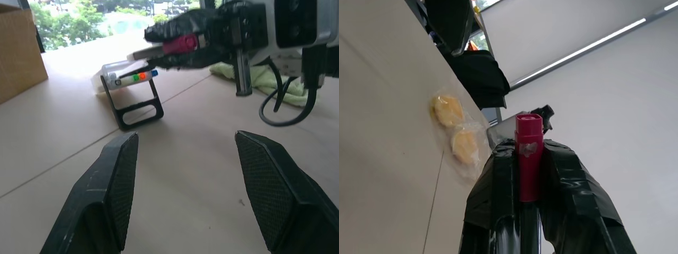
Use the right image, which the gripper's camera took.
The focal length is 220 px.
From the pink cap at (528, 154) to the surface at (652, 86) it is 40in.
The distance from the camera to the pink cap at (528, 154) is 3in.
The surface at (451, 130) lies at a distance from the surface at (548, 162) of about 13in.
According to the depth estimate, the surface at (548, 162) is 3in from the camera.
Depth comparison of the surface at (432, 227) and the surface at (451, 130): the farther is the surface at (451, 130).
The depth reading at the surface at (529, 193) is 3in.
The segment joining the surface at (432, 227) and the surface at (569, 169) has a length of 9in.
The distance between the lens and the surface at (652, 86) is 35in.
